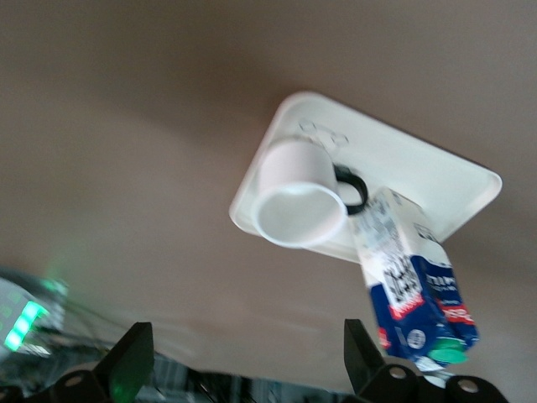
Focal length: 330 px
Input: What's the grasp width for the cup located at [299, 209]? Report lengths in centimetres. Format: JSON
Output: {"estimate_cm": 11.4}
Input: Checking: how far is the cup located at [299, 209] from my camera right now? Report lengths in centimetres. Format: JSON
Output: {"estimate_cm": 39.8}
